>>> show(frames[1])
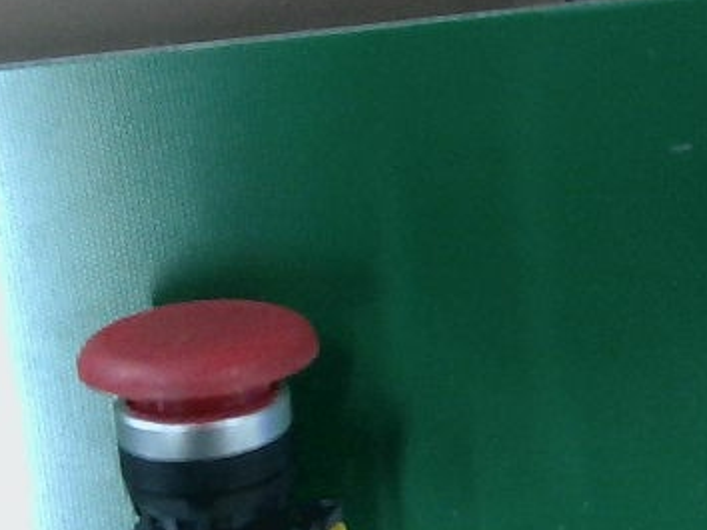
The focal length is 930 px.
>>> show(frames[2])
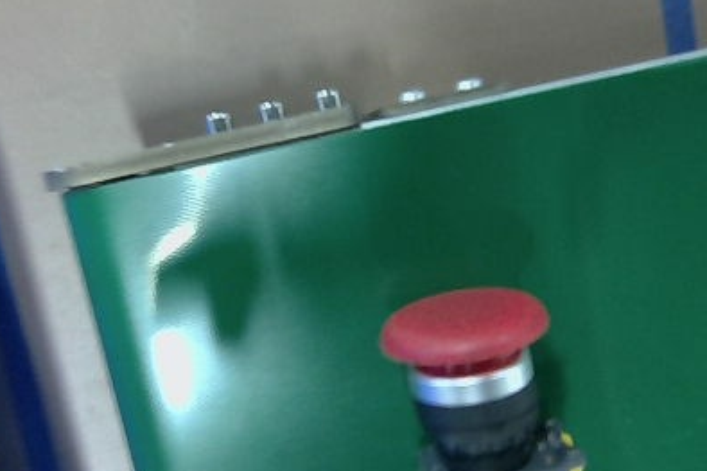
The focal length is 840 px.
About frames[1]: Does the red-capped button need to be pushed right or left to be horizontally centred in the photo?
right

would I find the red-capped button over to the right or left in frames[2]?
right

